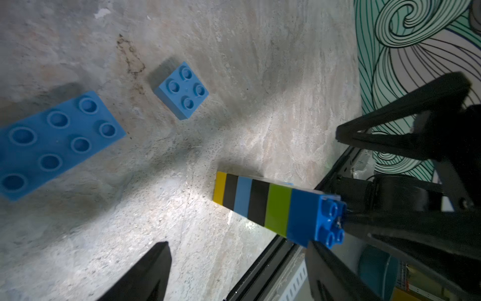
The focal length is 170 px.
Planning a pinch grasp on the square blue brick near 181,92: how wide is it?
1.4 inches
